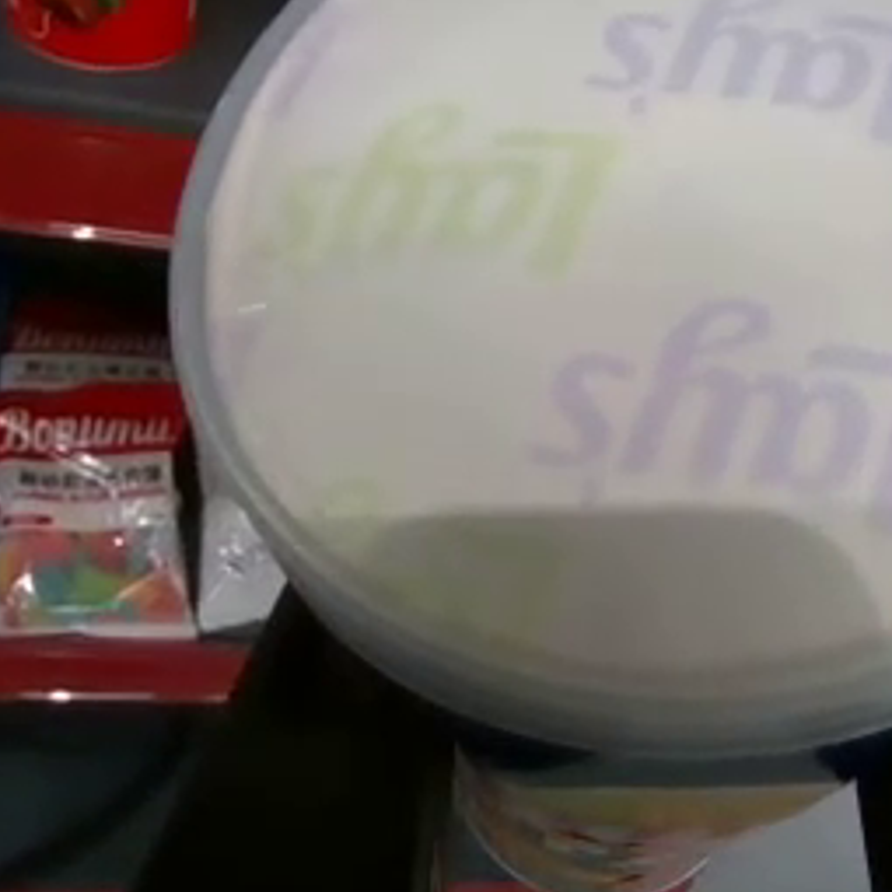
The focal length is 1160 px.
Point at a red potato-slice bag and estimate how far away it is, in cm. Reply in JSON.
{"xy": [82, 578], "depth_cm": 72.6}
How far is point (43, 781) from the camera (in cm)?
102.3
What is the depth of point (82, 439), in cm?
75.4
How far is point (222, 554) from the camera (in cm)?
76.0
